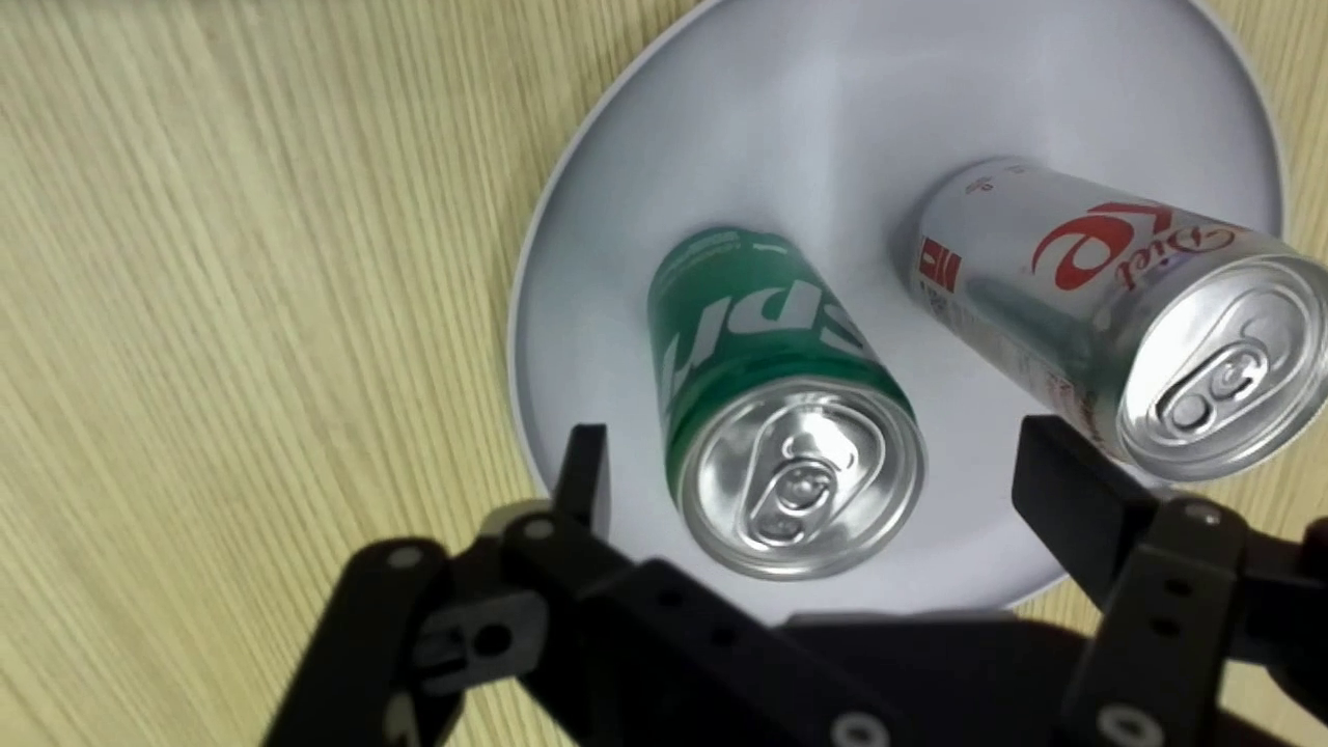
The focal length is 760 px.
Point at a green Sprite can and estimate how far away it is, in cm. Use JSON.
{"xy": [795, 458], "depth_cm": 15.9}
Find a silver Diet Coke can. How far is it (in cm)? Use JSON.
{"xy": [1145, 309], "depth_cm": 15.5}
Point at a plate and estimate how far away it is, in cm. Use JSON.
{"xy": [795, 112], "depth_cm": 22.9}
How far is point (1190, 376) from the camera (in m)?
0.159
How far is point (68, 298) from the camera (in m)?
0.232
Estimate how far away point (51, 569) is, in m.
0.275
